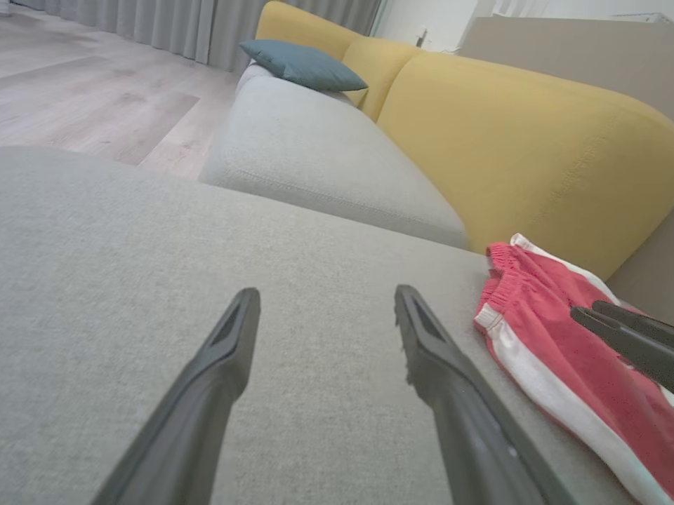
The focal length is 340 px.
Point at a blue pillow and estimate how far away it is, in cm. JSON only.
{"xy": [301, 64], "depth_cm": 150.6}
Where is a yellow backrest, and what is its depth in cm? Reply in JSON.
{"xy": [554, 160], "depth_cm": 63.2}
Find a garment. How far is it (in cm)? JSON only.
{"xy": [601, 398], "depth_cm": 25.6}
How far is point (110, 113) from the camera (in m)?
1.45
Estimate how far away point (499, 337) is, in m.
0.29
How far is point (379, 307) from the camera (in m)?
0.30
